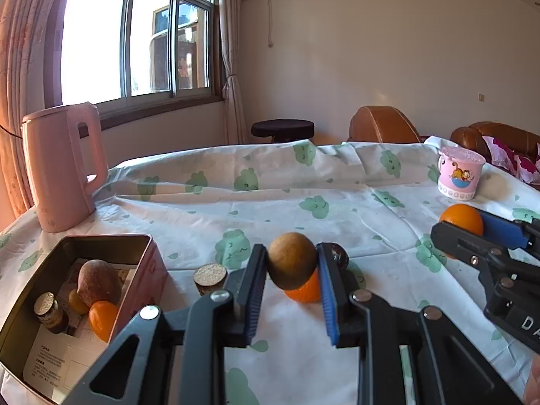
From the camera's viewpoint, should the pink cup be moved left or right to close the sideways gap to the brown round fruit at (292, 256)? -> Left.
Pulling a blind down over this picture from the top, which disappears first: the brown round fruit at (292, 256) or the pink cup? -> The pink cup.
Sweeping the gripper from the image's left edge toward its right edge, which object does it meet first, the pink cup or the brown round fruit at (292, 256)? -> The brown round fruit.
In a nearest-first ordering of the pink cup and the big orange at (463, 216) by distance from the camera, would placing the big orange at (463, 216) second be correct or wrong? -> Wrong.
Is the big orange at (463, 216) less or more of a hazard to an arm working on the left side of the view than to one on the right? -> Less.
